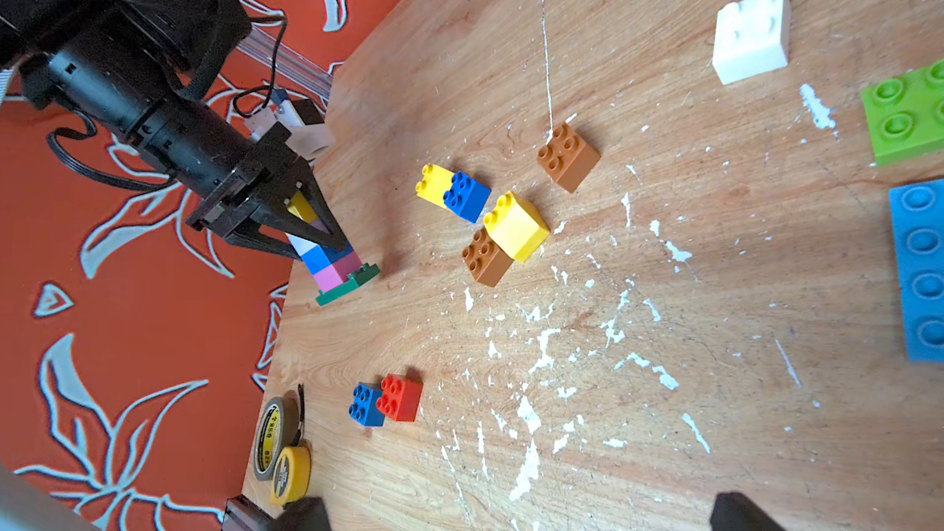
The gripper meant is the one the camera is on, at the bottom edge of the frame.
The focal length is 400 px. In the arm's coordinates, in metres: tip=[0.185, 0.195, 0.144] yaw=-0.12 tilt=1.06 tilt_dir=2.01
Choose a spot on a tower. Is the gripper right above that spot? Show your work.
Tower: at (329, 267)
Spot straight below the gripper: (718, 487)
Gap right in the picture ≈ -0.295 m
Gap up in the picture ≈ 0.162 m
Picture right, in the arm's axes = (cos(yaw), sin(yaw)) = (cos(-0.12), sin(-0.12)) = (0.993, -0.120)
Picture up, in the arm's axes = (-sin(yaw), cos(yaw)) = (0.120, 0.993)
Move = gap right × picture right + gap up × picture up = -0.295 × (0.993, -0.120) + 0.162 × (0.120, 0.993) = (-0.273, 0.196) m
Target = tip + move = (0.185, 0.195) + (-0.273, 0.196) = (-0.088, 0.391) m
Length of the move = √((-0.273)² + 0.196²) = 0.336 m
Lined up (within 0.02 m)? 0.336 ≥ 0.02, so no
